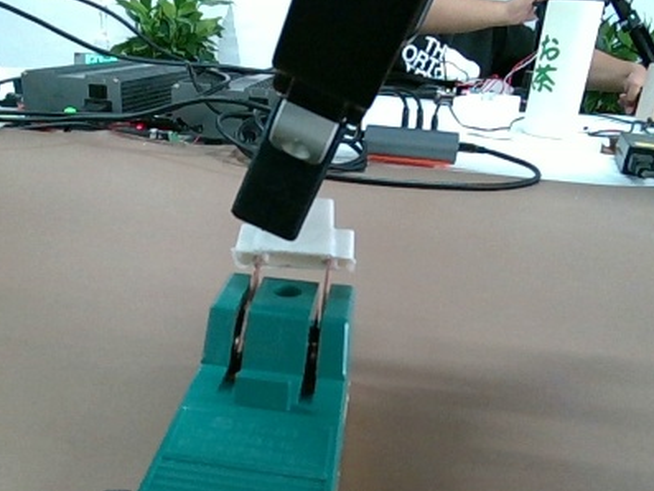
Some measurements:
(1) Need depth of the load switch at <251, 462> from the camera. Roughly is fine.
Solution: 15 centimetres
(2) Which is more close to camera, the point at <527, 147> or the point at <399, 287>?
Solution: the point at <399, 287>
(3) Is the distance from the camera to the point at <605, 193> smaller than the distance from the camera to the point at <160, 218>? Reply YES or NO.
Solution: NO
(4) is the point at <99, 287> behind the point at <208, 233> depth-wise
Reply YES or NO.
Solution: NO
(5) Calculate the distance from the point at <160, 218> to the load switch at <251, 462>. Roughly is fine.
Solution: 29 centimetres
(6) Straight-line distance, the point at <208, 233> to the point at <399, 287>? Roughly is fine.
Solution: 13 centimetres
